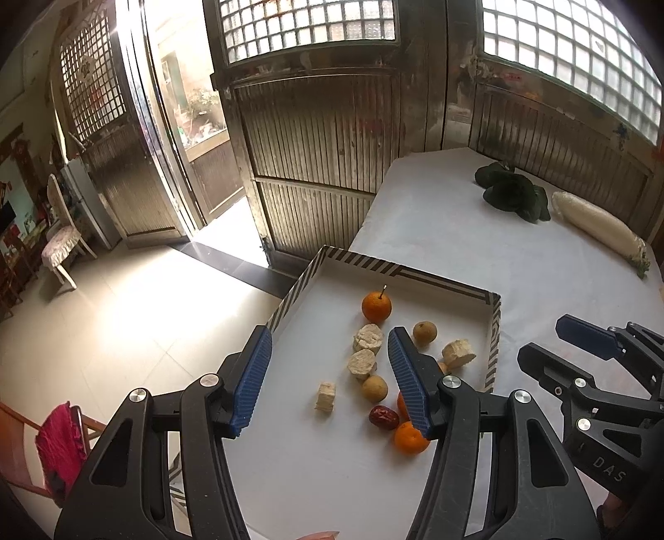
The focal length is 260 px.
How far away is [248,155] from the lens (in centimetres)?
95.4

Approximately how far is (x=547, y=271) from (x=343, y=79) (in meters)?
0.682

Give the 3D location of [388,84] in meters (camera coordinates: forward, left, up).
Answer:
(0.536, -0.159, 0.499)

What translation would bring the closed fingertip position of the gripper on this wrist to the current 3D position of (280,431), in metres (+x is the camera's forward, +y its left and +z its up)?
(0.070, 0.045, -0.113)

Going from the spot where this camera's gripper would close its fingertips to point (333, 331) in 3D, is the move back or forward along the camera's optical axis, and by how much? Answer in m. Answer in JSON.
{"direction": "forward", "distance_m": 0.140}

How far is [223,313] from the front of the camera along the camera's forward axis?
1.264 metres

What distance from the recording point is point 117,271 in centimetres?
157.8

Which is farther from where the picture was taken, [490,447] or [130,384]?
[130,384]

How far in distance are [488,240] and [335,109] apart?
0.591m

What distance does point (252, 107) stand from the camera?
30.55 inches

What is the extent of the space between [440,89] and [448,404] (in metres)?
0.693

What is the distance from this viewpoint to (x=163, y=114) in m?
1.144

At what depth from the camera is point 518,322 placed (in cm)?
24.9

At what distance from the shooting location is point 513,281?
0.954 feet

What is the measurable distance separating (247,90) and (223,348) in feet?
3.683

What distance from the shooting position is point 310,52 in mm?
538

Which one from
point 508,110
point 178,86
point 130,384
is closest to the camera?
point 508,110

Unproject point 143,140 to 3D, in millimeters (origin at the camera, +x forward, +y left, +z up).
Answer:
(1110, 1138, 805)

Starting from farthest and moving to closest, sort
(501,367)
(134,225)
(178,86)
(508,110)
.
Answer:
(134,225) → (178,86) → (508,110) → (501,367)

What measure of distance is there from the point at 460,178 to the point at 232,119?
0.863 metres

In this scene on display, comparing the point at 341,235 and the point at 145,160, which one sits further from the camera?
the point at 145,160

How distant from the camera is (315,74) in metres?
0.594

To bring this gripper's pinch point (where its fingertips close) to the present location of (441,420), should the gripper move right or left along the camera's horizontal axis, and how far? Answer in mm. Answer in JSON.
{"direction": "right", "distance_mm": 35}

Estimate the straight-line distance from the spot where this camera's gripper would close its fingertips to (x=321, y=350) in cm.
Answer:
13.5

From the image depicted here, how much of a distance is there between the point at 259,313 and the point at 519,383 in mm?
1196

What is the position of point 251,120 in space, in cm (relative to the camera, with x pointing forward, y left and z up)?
(82.5, 29.5, 57.5)
